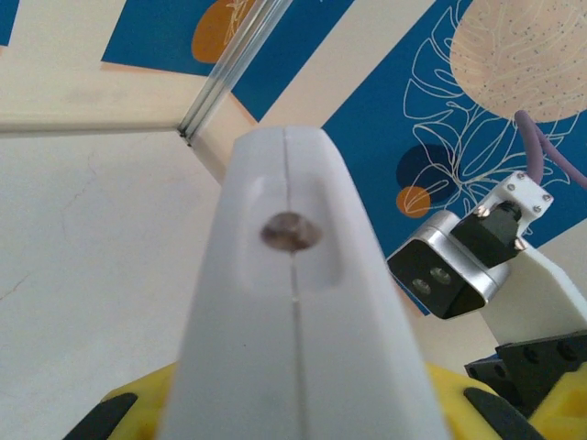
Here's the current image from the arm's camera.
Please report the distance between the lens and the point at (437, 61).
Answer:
59.9 centimeters
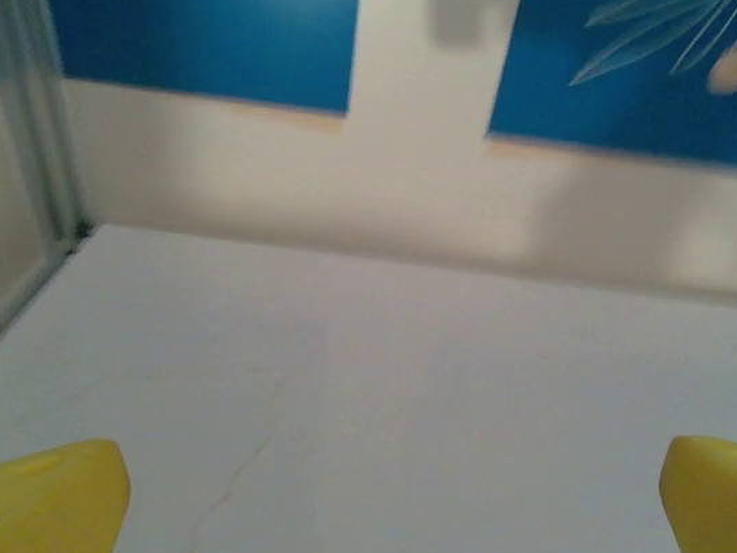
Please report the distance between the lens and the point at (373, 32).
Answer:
43.3 centimeters
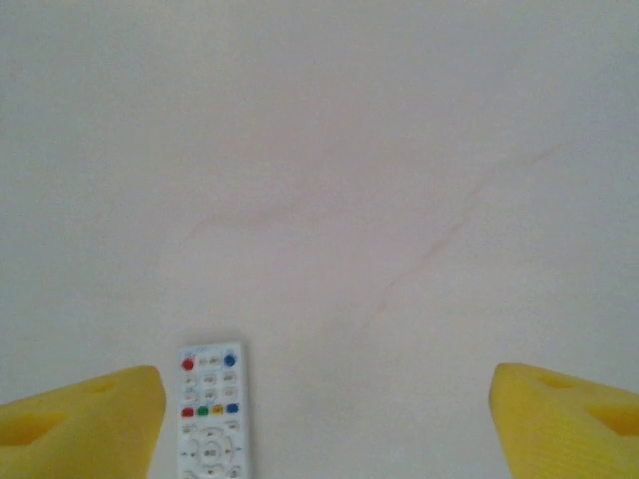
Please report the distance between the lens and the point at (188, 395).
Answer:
29.2 centimeters
